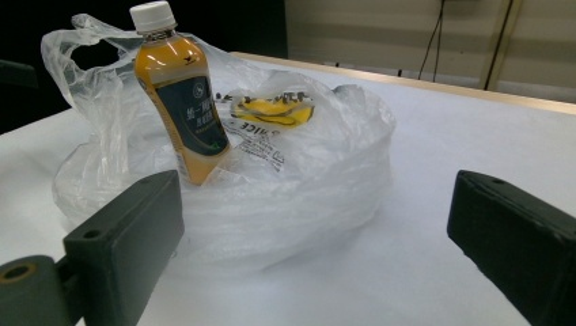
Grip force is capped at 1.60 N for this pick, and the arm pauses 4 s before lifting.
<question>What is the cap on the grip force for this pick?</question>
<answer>The grip force is capped at 1.60 N.</answer>
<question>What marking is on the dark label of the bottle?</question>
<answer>Pale printed writing</answer>
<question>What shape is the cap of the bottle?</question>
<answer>The cap is a short, round cylinder.</answer>
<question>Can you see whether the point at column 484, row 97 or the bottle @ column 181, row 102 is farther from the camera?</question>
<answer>The point at column 484, row 97</answer>
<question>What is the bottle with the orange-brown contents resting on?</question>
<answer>The bottle is resting on a crumpled, see-through plastic bag.</answer>
